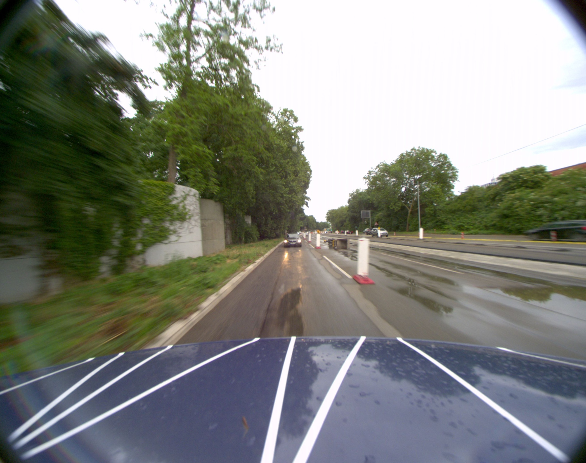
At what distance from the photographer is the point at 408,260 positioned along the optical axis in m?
10.1

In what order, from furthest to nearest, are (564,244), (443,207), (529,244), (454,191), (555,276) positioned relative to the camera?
(454,191) > (443,207) > (529,244) > (564,244) > (555,276)

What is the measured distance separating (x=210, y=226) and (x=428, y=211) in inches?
1514

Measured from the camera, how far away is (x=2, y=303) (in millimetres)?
4448

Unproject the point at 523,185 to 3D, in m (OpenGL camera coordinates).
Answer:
(27.36, 5.80, -24.58)

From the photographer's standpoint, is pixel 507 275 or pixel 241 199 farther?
pixel 241 199

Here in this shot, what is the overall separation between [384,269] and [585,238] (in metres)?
15.0

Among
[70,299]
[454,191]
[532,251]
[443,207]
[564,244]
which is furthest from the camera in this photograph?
[454,191]

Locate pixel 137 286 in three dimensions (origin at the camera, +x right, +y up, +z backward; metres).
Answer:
(-4.15, -1.39, -5.44)

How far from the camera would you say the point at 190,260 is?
10009mm

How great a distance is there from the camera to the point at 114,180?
158 inches

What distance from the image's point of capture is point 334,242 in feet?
58.0

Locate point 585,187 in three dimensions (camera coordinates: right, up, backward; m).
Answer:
(27.62, 4.38, -19.52)

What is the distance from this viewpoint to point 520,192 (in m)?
22.7

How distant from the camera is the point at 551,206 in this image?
2001cm

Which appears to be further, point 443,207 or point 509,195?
point 443,207

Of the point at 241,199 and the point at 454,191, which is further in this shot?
the point at 454,191

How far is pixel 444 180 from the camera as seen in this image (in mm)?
41160

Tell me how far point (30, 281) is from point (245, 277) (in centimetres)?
504

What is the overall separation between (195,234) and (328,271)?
8085 mm

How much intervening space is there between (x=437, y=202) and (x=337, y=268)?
37876 mm

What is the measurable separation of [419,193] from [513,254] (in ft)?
127

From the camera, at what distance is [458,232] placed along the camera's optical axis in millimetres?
30547
